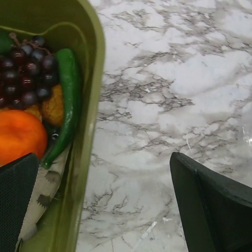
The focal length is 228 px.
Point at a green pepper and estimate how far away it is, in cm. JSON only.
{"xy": [68, 94], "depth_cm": 28.6}
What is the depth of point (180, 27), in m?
0.43
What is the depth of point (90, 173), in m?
0.37
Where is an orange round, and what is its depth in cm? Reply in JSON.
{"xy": [13, 135], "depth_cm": 24.8}
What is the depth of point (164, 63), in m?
0.42
